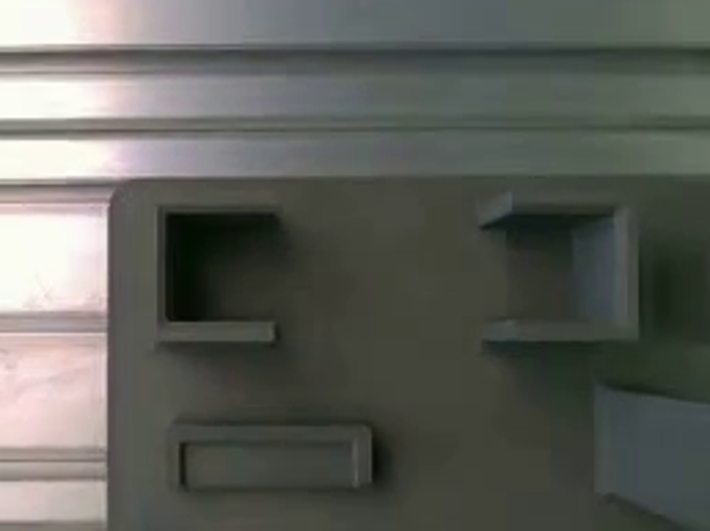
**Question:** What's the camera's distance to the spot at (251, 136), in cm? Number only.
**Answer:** 32.8

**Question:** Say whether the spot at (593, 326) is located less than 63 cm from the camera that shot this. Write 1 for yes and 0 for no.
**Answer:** 1

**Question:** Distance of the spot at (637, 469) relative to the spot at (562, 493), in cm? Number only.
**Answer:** 3.2

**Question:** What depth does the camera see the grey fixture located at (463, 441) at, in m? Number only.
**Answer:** 0.322

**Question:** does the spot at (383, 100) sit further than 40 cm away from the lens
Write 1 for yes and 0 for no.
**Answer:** 0

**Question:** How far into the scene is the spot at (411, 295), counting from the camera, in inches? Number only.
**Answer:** 12.7

